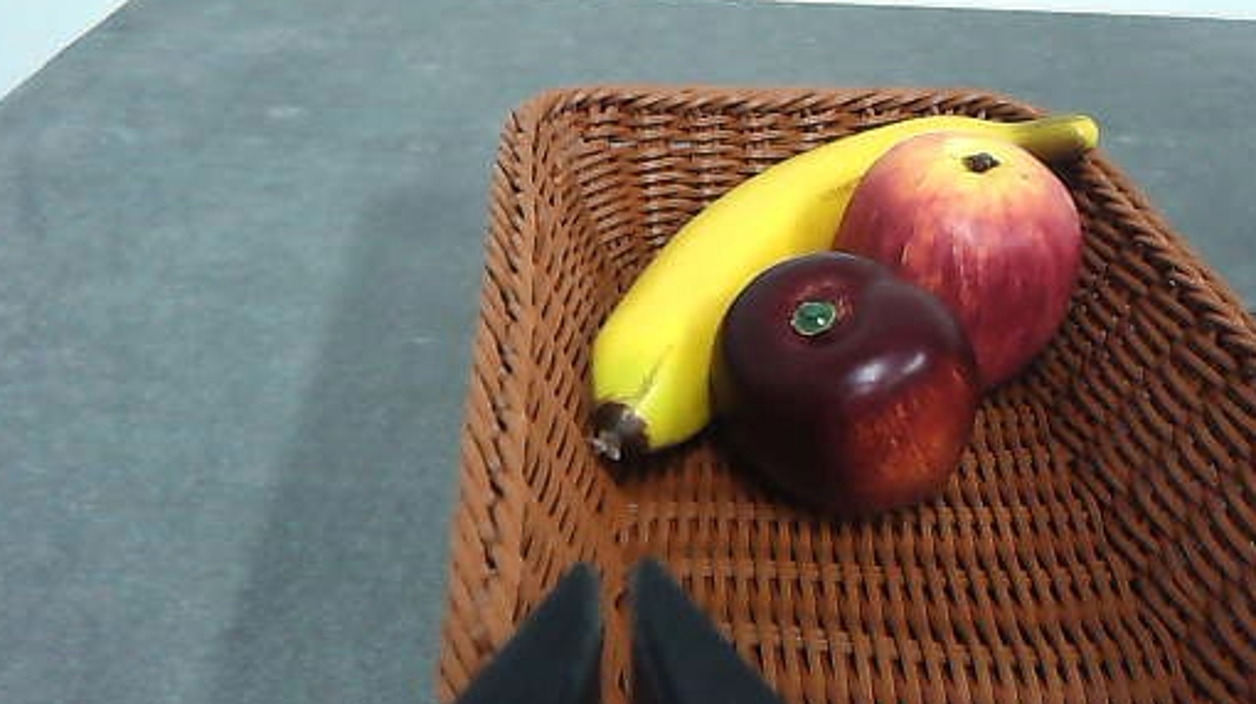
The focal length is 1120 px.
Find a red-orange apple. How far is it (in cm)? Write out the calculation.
Pixel: (969, 215)
Edge pixels: (885, 155), (1060, 318)
Apparent span = √((1060 - 885)² + (318 - 155)²) = 239 px
Physical span ≈ 6.8 cm
Distance = focal length × physical span / apparent span = 1120 × 6.8 / 239 = 31.9 cm
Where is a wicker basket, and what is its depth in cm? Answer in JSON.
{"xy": [1104, 658], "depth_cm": 25.6}
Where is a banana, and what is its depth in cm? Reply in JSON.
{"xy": [781, 212], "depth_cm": 34.4}
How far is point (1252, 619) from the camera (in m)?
0.24
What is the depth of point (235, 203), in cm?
44.6
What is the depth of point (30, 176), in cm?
45.9
